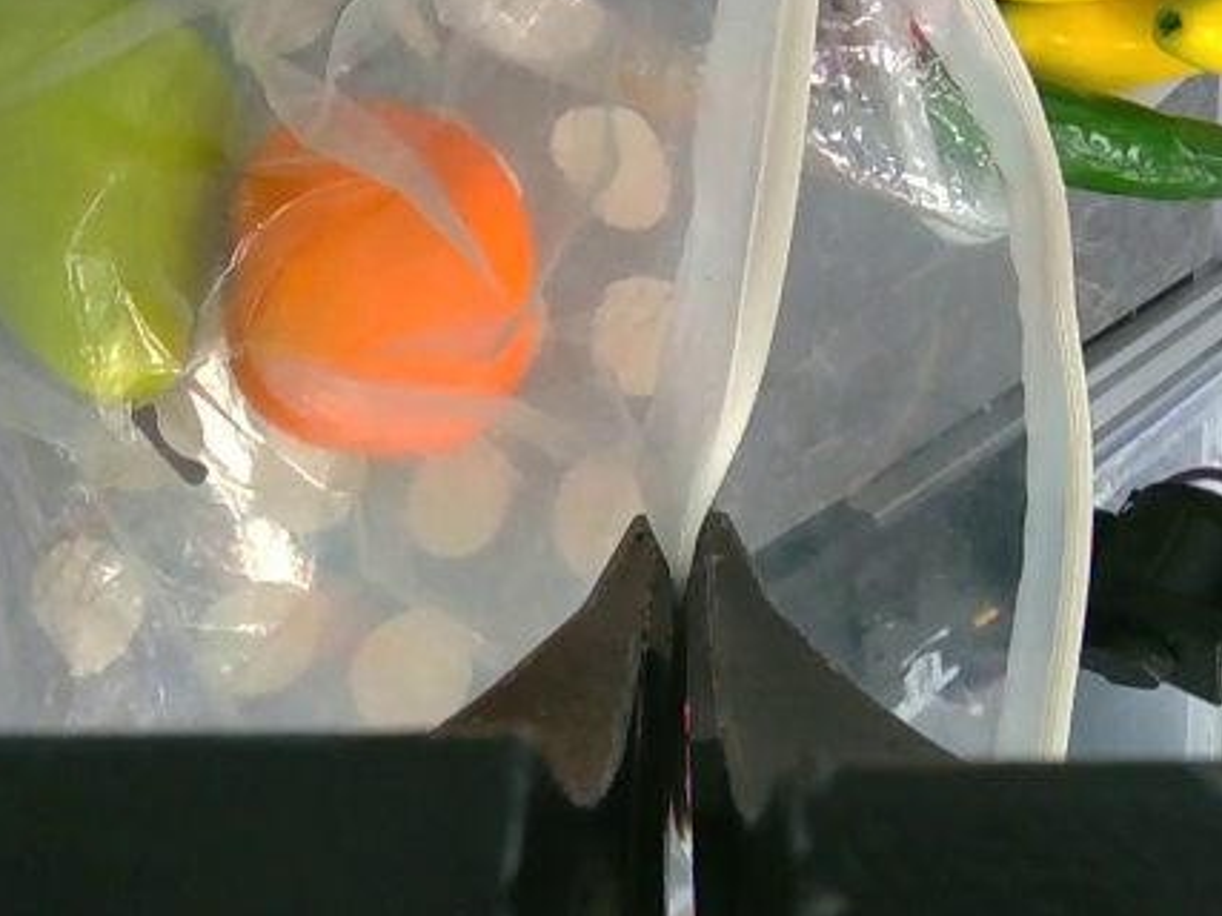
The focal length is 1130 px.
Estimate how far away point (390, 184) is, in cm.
23.2
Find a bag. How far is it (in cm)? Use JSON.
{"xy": [293, 281], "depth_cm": 22.8}
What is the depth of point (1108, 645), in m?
0.484
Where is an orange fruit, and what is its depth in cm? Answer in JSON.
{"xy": [376, 339], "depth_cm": 23.1}
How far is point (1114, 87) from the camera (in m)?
0.357
